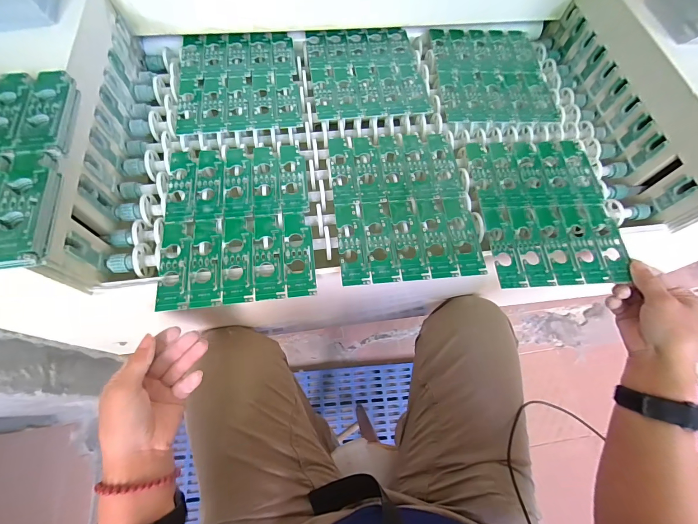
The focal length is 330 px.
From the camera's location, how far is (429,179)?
426mm

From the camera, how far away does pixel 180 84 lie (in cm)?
47.1

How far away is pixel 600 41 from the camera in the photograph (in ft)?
1.65

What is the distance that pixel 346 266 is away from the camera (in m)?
0.37

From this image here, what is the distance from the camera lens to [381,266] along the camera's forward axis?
0.37 m

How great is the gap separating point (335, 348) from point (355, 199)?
0.94 metres

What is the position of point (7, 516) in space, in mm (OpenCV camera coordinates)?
(-1290, 963, 1234)

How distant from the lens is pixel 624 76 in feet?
1.54

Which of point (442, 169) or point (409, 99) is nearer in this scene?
point (442, 169)

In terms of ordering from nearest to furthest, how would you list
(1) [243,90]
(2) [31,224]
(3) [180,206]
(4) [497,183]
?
(2) [31,224] → (3) [180,206] → (4) [497,183] → (1) [243,90]

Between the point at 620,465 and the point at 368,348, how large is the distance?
0.94 metres

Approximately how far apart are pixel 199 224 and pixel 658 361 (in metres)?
0.53

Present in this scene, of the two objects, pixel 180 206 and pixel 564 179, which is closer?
pixel 180 206

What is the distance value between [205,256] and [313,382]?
928 millimetres

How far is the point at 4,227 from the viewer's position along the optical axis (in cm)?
25.9

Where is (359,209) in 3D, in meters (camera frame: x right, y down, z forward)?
(0.013, -0.065, 0.400)

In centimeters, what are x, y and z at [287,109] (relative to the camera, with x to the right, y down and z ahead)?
(-8.8, -21.7, 46.5)

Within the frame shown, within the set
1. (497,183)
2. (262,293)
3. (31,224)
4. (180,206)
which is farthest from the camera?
(497,183)

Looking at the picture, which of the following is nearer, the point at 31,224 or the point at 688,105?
the point at 31,224

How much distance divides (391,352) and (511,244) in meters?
0.91

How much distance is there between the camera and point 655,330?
1.146 feet

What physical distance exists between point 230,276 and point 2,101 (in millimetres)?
264

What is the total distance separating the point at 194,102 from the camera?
46.1 cm
